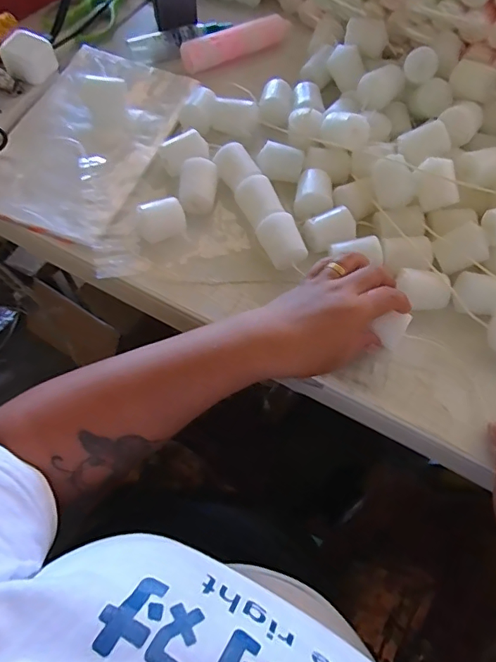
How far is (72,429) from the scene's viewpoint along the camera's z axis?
330 millimetres

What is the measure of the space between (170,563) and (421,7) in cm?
62.0

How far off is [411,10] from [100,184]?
1.366ft

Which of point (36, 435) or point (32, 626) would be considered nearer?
point (32, 626)

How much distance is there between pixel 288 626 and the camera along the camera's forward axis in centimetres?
25.6

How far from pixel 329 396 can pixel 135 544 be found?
0.191 meters

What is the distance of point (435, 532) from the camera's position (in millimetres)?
513

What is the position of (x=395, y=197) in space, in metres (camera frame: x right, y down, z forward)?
(0.143, -0.130, 0.446)

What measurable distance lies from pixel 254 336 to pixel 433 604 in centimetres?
32.0

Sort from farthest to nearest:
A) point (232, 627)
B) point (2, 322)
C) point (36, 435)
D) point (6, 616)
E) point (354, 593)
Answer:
point (2, 322) > point (354, 593) > point (36, 435) > point (232, 627) > point (6, 616)

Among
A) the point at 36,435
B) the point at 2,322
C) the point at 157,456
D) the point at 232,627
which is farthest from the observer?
the point at 2,322

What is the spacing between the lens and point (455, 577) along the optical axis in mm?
466

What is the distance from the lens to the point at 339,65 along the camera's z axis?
534 millimetres

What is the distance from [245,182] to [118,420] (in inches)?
10.02

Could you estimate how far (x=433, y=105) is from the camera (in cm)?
50.5

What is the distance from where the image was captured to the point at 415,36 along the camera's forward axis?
1.873ft

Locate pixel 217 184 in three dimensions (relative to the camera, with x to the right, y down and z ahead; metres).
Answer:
(-0.031, -0.153, 0.488)

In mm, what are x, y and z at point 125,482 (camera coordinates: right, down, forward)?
(-127, 157, 503)

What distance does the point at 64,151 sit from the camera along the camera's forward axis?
1.627ft

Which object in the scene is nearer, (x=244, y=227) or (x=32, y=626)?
(x=32, y=626)

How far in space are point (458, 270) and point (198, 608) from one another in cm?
34.9

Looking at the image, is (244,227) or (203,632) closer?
(203,632)

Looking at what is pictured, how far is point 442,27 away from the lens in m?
0.535
